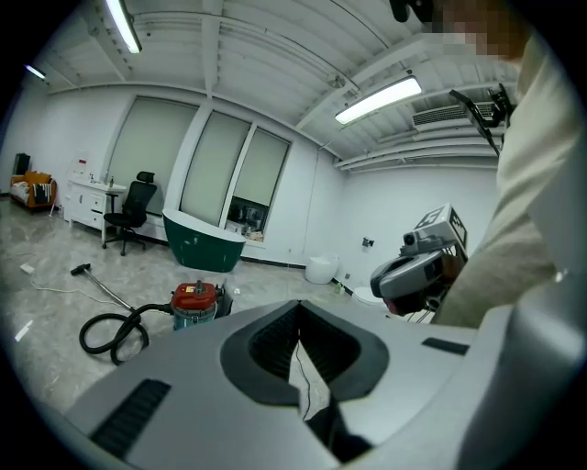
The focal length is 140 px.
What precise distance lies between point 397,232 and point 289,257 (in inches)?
82.31

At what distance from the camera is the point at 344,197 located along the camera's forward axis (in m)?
3.082

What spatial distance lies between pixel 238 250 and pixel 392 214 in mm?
2497

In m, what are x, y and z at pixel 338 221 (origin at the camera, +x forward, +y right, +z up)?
(3.066, 0.962, 0.282)

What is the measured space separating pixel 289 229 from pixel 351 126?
2.246 m

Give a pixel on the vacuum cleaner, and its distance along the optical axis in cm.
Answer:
(194, 303), 67.1 cm

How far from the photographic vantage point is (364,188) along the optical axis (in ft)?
8.611

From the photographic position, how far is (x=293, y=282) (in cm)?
232.6

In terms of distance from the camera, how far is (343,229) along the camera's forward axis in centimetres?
290.5

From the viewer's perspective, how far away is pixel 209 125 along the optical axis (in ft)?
6.173

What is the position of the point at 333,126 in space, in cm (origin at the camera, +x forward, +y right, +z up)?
(209.5, 66.6, 195.0)

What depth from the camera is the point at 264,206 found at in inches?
106.77

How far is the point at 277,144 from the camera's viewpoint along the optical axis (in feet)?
8.270

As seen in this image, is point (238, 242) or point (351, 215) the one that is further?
point (351, 215)

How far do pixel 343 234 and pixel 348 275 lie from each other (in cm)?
89.4

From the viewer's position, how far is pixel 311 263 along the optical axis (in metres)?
2.527

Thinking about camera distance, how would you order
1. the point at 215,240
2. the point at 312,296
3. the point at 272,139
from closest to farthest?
1. the point at 215,240
2. the point at 312,296
3. the point at 272,139

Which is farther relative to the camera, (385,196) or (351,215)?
(351,215)
